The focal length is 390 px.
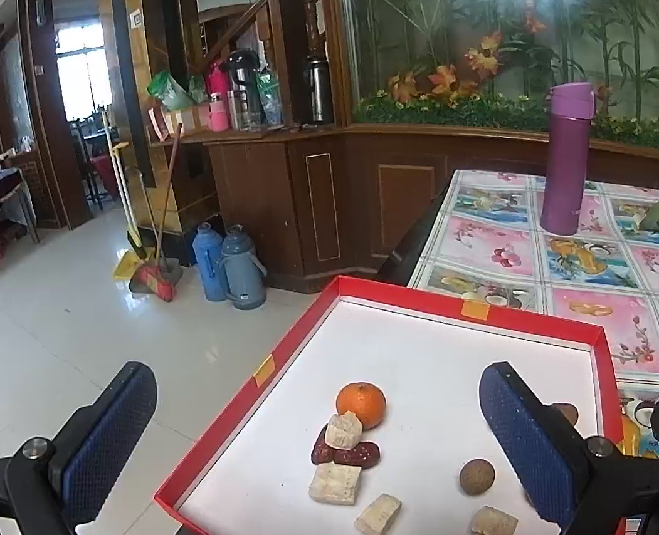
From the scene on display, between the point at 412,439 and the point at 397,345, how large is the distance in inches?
3.91

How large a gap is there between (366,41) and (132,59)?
1254 mm

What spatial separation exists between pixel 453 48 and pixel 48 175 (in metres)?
3.433

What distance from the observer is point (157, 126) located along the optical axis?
1.743 meters

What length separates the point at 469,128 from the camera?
4.287ft

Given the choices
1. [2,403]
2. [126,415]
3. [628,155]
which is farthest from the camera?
[2,403]

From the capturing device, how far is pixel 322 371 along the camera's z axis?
30.2cm

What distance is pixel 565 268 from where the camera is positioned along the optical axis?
0.425 m

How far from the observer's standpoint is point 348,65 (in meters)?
1.413

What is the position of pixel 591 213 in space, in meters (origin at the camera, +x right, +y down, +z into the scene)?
(0.449, -0.086, 0.548)

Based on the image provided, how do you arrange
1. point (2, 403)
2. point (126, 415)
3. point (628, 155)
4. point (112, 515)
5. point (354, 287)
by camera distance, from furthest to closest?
point (2, 403)
point (628, 155)
point (112, 515)
point (354, 287)
point (126, 415)

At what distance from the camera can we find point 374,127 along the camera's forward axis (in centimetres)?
144.4

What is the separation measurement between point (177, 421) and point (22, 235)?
327.1cm

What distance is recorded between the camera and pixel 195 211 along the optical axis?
212.3cm

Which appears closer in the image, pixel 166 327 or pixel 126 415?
pixel 126 415

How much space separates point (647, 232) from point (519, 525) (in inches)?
21.82

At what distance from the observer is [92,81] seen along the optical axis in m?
3.469

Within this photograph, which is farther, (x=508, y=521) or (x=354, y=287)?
(x=354, y=287)

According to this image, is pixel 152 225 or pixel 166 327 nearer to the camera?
pixel 166 327

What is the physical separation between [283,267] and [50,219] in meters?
2.851

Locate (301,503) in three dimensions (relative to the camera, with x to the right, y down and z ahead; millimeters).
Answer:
(-16, 143, 203)

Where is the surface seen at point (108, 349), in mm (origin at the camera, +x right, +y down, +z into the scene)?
(-1012, 386, 1544)

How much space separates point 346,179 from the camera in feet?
5.294
